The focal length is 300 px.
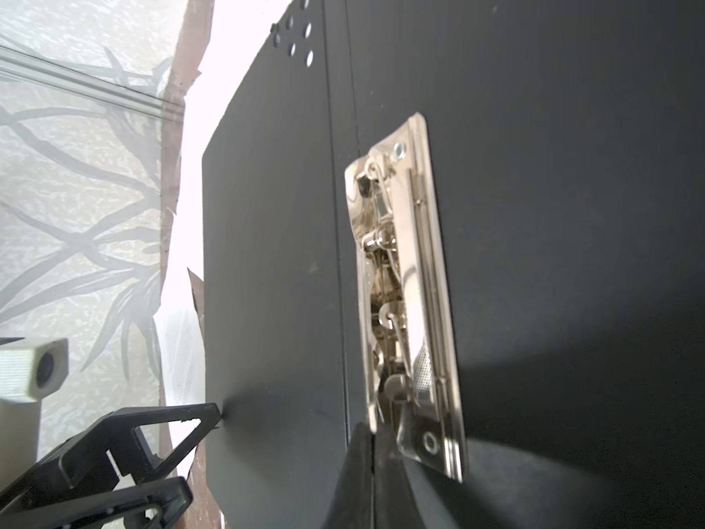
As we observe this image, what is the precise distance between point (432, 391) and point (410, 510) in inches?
1.20

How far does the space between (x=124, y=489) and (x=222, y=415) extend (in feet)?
0.321

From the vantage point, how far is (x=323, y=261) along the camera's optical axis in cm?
13.9

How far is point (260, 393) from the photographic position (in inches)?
7.56

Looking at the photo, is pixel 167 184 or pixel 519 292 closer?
pixel 519 292

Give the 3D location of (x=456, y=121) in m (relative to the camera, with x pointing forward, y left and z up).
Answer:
(0.085, -0.030, 0.038)

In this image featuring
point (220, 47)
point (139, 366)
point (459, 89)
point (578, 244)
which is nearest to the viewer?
point (578, 244)

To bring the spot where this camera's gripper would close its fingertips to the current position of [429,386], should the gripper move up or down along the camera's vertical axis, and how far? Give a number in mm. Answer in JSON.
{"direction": "up", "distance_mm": 18}

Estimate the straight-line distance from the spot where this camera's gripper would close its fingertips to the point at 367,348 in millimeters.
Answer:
26

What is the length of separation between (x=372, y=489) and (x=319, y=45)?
170 millimetres

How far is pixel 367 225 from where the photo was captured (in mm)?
109

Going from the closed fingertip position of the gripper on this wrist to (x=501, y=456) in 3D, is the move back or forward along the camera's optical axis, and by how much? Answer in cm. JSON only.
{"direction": "back", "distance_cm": 2.2}

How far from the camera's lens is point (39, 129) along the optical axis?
1.918 ft

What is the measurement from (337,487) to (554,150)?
88 millimetres

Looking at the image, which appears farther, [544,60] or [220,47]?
[220,47]

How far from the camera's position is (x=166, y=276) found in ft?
1.698

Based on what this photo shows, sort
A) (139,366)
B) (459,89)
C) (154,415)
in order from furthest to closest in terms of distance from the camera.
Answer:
(139,366) > (154,415) > (459,89)

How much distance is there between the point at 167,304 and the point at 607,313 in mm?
568

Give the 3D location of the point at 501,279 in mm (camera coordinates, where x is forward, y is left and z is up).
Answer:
(73, -38, -4)

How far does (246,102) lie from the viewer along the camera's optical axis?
0.750 ft

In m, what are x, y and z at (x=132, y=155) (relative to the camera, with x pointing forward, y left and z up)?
(0.663, 0.462, 0.216)

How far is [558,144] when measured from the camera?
0.064 m

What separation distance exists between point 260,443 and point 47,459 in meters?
0.140

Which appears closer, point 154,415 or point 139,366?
point 154,415

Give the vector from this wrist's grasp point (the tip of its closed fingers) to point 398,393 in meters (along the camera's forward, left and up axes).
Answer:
(0.001, -0.010, 0.013)

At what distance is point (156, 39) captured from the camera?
54.4cm

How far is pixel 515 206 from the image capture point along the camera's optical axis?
0.234 ft
